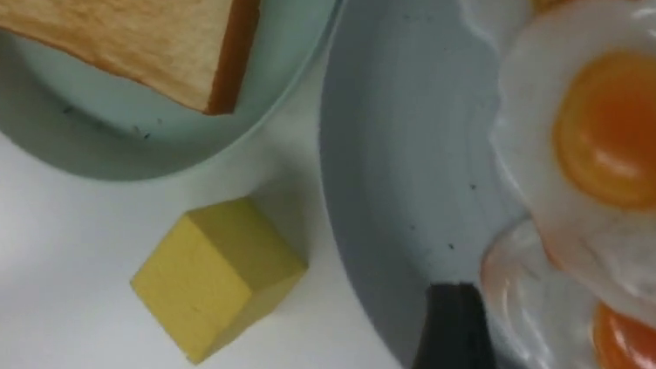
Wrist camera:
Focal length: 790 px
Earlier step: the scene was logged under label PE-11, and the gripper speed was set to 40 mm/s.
### Can you see whether the point at (17, 198) or the point at (207, 149) is farther from the camera?
the point at (17, 198)

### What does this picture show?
It shows fried eggs on a grey-blue round plate or pan, a slice of bread on a pale green dish, and a yellow block on a white surface.

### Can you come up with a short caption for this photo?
Fried eggs, bread and a yellow block on a white surface.

### How far is the point at (348, 2) from me, looking through this camera? Report lengths in cm.
approximately 23.6 cm

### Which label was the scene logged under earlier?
The scene was logged under label PE-11.

### Work out how far the grey-blue plate @ (403, 131) is from the camera's viewpoint. Report lengths in cm.
approximately 24.8 cm

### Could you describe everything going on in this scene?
A pale green dish holding a piece of bread sits at the upper left, and a larger grey-blue plate or pan with fried eggs fills the right side. A yellow block rests on the white surface between them. A dark, blurry shape, probably part of the gripper, pokes in at the bottom edge.

### distance from camera to the point at (235, 239)? Report lengths in cm.
approximately 25.8 cm

